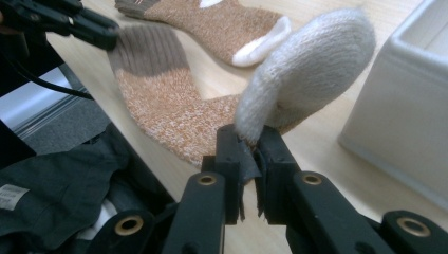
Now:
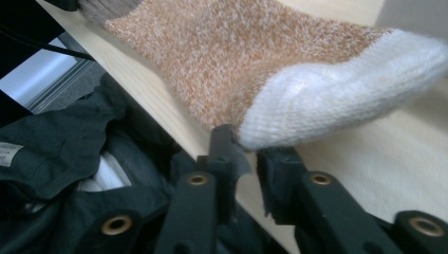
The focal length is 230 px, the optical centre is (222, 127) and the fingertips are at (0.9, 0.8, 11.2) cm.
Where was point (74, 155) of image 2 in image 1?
[76, 201]
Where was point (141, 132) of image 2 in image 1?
[140, 182]
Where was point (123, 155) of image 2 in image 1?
[122, 203]
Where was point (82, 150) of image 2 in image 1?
[85, 198]
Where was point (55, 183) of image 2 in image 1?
[58, 232]
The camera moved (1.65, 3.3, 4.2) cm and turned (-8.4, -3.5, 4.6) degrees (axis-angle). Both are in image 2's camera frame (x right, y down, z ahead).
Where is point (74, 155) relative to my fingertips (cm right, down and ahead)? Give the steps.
In image 1: (76, 201)
Lens distortion: small
Without the rotation = (76, 201) rotated by (8.4, 3.5, -4.6) degrees = (105, 173)
Parallax in x = 105 - 74 = 31 px
Pixels from centre = 105 - 222 = -117 px
Depth = (focal length * move right - pixels from centre * move ahead) / parallax = (230 * 1.65 - (-117) * 4.2) / 31 = (379.5 - (-491.4)) / 31 = 870.9 / 31 = 28.1 cm
Right of the camera ≈ -18.3 cm
Down from the camera ≈ 3.4 cm
From the fingertips = (right, down, depth) - fingertips = (-18.3, 3.4, 28.1) - (0.9, 0.8, 11.2) = (-19.2, 2.6, 16.9) cm
Between the fingers? no
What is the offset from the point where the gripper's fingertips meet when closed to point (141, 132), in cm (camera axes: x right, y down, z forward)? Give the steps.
In image 1: (140, 182)
Lens distortion: small
Without the rotation = (140, 182) rotated by (8.4, 3.5, -4.6) degrees = (160, 152)
Parallax in y = 152 - 132 = 20 px
Pixels from centre = 152 - 127 = 25 px
Depth = (focal length * move down - pixels from centre * move ahead) / parallax = (230 * 3.3 - 25 * 4.2) / 20 = (759 - 105) / 20 = 654 / 20 = 32.7 cm
Right of the camera ≈ -11.7 cm
Down from the camera ≈ 0.7 cm
From the fingertips = (right, down, depth) - fingertips = (-11.7, 0.7, 32.7) - (0.9, 0.8, 11.2) = (-12.6, -0.1, 21.5) cm
Between the fingers? no
